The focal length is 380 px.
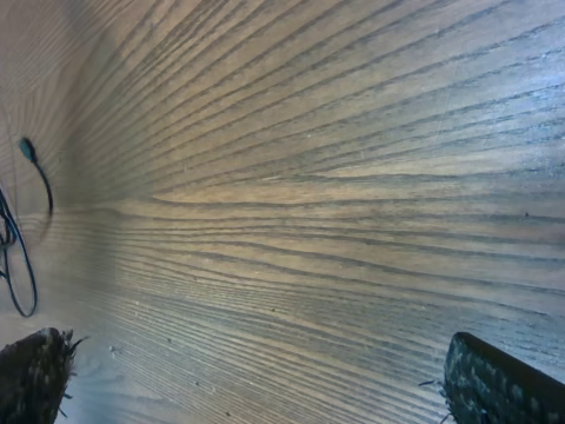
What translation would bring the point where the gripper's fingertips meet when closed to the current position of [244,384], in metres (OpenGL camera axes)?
(-0.018, -0.069, -0.134)

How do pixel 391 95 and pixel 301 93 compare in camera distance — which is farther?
pixel 301 93

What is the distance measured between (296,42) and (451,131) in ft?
0.245

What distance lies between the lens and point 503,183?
4.81 inches

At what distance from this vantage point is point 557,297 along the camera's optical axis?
11.8 cm

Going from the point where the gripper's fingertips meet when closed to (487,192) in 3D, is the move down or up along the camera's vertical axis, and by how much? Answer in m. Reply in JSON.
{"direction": "up", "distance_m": 0.041}

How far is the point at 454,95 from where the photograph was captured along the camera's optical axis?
126mm

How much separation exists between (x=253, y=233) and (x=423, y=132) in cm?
9.9

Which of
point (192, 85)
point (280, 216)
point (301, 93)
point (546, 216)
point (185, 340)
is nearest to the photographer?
point (546, 216)

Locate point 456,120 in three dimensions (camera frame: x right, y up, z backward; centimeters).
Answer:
(5.7, 3.0, -12.8)

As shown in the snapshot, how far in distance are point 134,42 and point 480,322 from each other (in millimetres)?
242

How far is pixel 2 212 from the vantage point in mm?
537

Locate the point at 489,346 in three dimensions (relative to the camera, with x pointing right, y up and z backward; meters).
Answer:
(0.045, -0.030, -0.086)

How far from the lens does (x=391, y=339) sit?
0.158m

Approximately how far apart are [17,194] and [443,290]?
0.529 metres

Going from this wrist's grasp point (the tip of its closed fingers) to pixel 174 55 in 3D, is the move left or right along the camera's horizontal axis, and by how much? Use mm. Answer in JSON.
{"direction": "left", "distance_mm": 57}

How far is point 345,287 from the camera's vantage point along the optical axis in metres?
0.168

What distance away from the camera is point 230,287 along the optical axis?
0.723ft

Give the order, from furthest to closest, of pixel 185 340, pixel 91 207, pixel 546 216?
pixel 91 207 > pixel 185 340 > pixel 546 216

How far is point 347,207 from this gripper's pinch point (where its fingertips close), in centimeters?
8.1

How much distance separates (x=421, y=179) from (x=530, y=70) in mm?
45

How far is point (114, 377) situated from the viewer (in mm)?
364

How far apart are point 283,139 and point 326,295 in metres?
0.074

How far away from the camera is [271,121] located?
0.178m

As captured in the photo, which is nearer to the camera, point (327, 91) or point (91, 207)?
point (327, 91)

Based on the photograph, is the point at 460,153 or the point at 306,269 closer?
the point at 460,153

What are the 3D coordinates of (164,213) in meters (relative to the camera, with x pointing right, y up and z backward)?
(-0.079, -0.001, -0.252)
